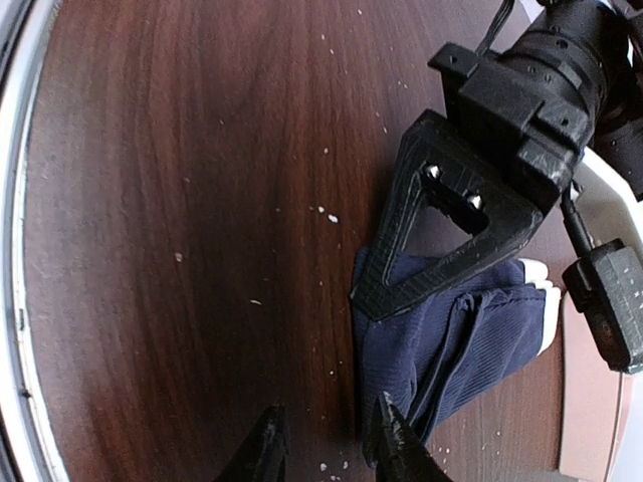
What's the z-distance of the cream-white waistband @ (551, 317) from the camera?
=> 24.1 centimetres.
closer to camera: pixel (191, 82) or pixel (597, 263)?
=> Pixel (597, 263).
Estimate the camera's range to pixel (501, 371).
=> 18.8 centimetres.
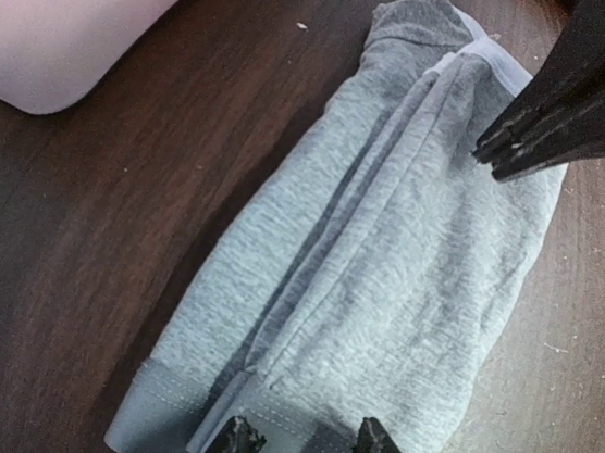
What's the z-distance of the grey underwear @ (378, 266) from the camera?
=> 11.1 centimetres.
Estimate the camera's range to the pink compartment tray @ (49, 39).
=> 9.1 centimetres.
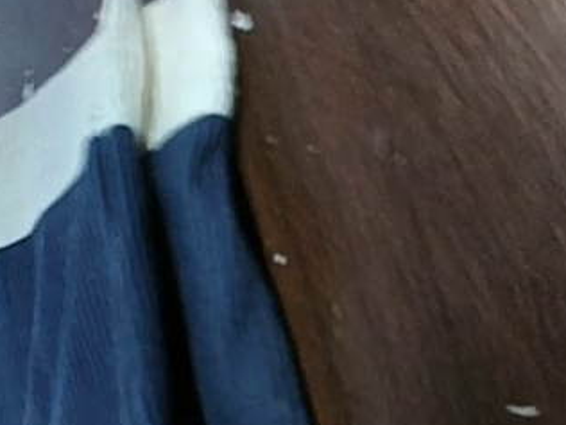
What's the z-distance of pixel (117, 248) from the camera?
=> 11.1 centimetres.
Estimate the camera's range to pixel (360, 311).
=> 9.2 centimetres.
